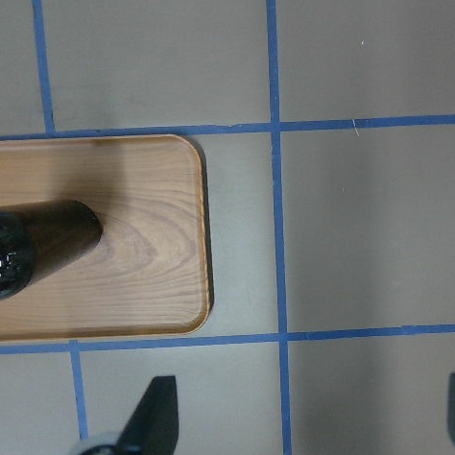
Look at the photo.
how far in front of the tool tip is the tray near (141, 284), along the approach 13.5 inches.
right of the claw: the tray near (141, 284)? No.
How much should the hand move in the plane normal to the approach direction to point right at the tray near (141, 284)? Left 6.6 inches / down 1.9 inches.
